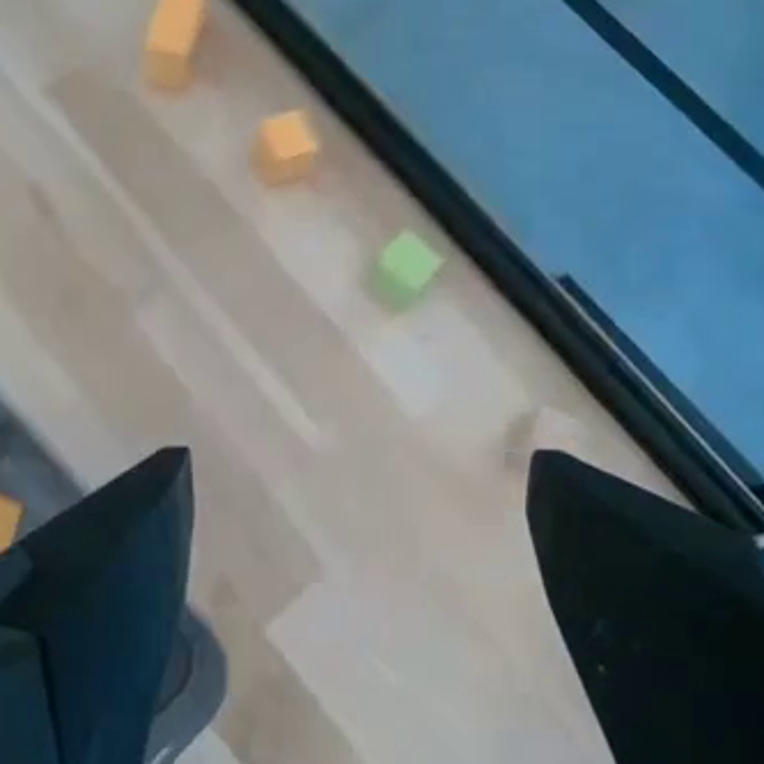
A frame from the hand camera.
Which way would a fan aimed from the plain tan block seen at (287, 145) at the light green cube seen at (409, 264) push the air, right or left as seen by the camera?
Right
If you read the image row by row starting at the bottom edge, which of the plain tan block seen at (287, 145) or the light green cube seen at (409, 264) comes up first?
The light green cube
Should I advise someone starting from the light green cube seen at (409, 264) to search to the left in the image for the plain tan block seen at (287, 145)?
Yes
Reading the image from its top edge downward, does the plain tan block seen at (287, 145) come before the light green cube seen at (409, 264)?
Yes
